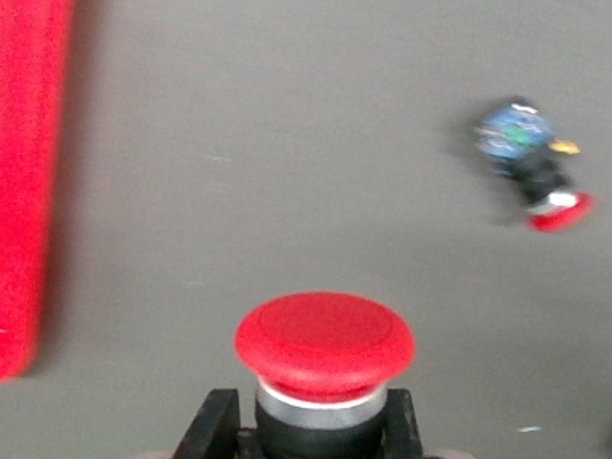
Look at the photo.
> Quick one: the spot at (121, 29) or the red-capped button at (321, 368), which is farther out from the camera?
Ranking the red-capped button at (321, 368) and the spot at (121, 29) by depth, the farther comes out as the spot at (121, 29).
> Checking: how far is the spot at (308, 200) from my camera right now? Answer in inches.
The z-distance from the camera to the spot at (308, 200) is 15.4 inches.
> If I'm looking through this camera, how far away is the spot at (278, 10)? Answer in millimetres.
Relative to the camera, the spot at (278, 10) sits at a depth of 359 millimetres.
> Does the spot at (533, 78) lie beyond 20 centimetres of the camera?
Yes.
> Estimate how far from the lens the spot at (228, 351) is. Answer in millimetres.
From the lens, the spot at (228, 351) is about 426 millimetres away.
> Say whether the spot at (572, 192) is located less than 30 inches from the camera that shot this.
Yes.
